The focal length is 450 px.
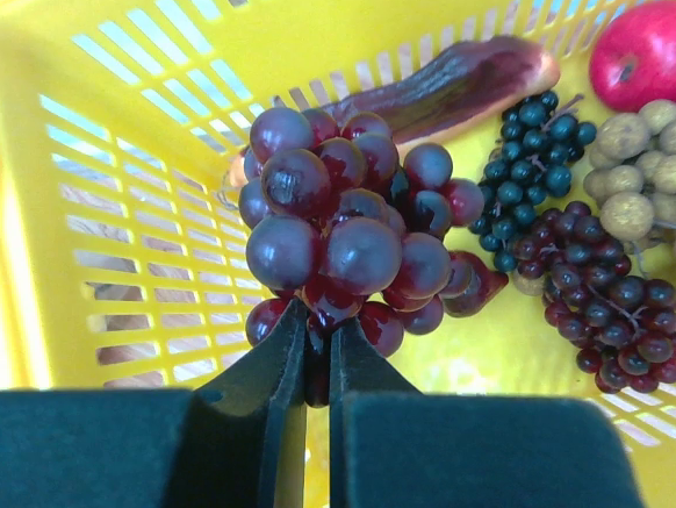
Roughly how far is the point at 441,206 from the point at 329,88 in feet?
0.627

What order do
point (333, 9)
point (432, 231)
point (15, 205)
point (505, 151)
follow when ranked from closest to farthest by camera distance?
point (432, 231) → point (15, 205) → point (333, 9) → point (505, 151)

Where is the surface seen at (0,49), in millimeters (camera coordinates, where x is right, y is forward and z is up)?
(-150, 201, 91)

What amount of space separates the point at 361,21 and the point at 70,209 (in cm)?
18.7

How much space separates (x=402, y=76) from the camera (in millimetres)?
320

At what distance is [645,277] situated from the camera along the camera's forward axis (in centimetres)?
28.8

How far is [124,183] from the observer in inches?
9.91

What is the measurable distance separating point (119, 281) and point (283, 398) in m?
0.178

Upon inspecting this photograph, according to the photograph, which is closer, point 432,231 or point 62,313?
point 432,231

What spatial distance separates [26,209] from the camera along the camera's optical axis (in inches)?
7.31

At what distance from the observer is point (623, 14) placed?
31.7cm

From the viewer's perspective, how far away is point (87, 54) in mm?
230

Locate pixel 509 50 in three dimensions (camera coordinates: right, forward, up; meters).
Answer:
(0.116, 0.302, 0.138)

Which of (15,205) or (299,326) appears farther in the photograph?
(15,205)

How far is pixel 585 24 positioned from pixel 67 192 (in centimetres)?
35.9

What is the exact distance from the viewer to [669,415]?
0.264 metres

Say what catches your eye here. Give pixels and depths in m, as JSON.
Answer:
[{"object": "red round fruit", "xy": [660, 49], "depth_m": 0.296}, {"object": "basket floor", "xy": [532, 372], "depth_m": 0.346}, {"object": "long brown-purple vegetable", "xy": [452, 76], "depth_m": 0.305}]

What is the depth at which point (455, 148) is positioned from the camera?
0.380 m
